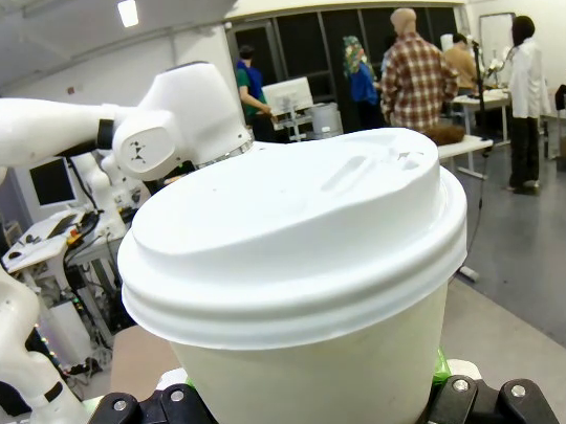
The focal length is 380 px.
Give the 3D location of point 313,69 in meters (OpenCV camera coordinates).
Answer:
(0.500, -2.388, 6.095)

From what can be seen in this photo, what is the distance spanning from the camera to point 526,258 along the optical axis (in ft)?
7.565

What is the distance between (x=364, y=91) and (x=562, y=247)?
275.8cm

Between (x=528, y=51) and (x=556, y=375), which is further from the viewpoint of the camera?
(x=528, y=51)

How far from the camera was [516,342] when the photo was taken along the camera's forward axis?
1578 mm

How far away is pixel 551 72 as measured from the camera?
429.5 cm

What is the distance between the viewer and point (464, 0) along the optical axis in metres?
6.156

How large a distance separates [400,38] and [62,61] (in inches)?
196.47

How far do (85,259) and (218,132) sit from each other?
188.2cm

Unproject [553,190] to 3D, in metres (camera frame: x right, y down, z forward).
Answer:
(2.740, -0.267, 3.196)

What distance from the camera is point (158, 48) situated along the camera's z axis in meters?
5.462

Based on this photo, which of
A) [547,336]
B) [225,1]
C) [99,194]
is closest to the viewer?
[547,336]

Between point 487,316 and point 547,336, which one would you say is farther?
point 487,316

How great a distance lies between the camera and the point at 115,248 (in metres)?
2.039

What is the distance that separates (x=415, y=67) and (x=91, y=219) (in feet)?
7.669

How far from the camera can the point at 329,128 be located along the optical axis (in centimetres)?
481.0

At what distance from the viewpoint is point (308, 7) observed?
5744 millimetres

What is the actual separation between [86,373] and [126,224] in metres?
1.139

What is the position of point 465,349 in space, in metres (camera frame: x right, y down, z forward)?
(0.888, 0.659, 1.626)

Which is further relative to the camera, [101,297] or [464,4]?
[464,4]

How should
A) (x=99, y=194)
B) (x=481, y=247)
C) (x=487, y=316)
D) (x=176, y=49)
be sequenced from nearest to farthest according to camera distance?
(x=487, y=316)
(x=99, y=194)
(x=481, y=247)
(x=176, y=49)

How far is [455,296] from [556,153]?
3554 mm

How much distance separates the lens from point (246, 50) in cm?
407.3
